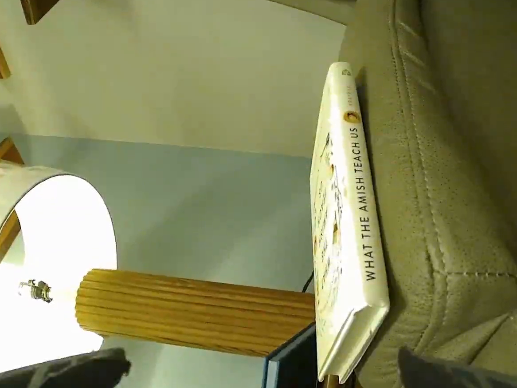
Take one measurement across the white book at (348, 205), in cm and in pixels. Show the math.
Real size ≈ 20.8 cm
Edges: (342, 62), (355, 369)
Size in pixels = sqrt((355 - 342)^2 + (369 - 62)^2) = 307 px
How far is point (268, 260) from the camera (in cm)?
126.8
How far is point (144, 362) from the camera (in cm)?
107.5
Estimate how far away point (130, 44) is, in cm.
127.7
